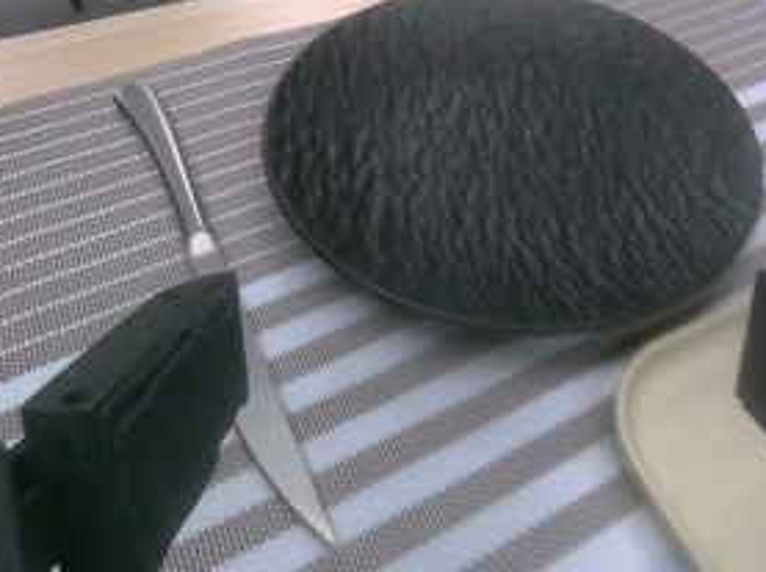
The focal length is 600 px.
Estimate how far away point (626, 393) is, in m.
0.195
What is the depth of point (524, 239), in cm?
23.0
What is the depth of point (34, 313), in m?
0.219
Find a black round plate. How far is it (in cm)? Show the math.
Pixel: (512, 150)
Edges: (264, 160), (761, 160)
Size in pixels = 761 − 264 = 497 px
Actual size ≈ 20.4 cm
Distance from the camera = focal length × actual size / size in pixels = 600 × 20.4 / 497 = 24.6 cm
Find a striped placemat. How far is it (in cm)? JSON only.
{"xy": [26, 233], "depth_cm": 24.0}
